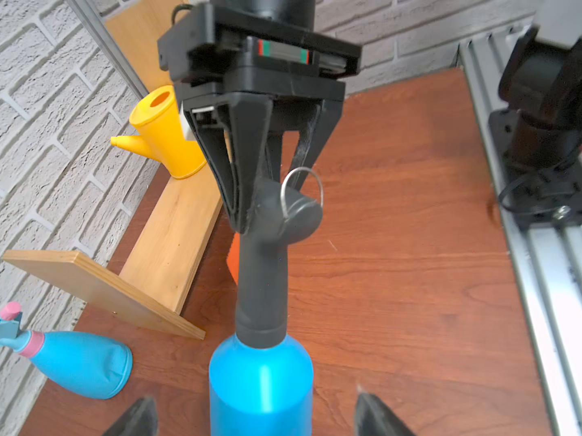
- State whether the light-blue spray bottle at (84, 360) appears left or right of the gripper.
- Left
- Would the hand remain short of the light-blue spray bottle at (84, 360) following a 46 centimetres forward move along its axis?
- No
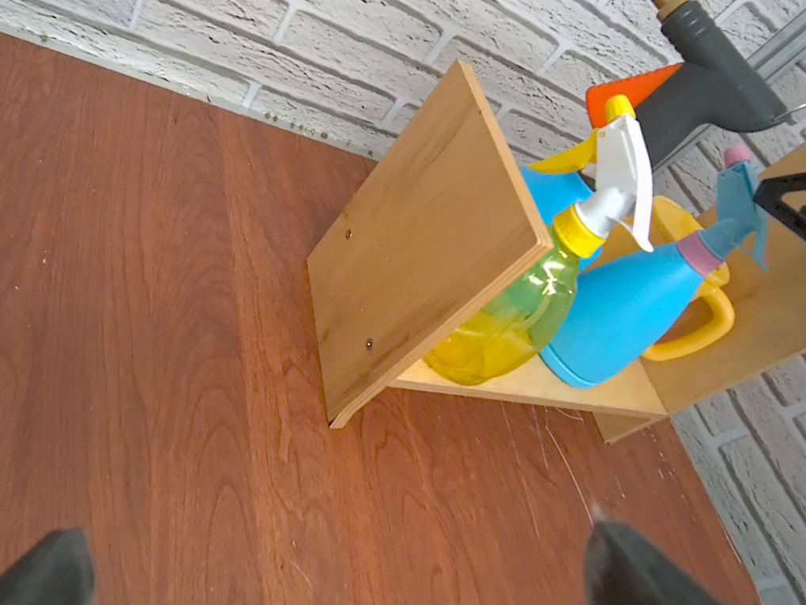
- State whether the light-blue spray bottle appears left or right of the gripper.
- Right
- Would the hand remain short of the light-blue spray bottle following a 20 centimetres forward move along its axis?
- Yes
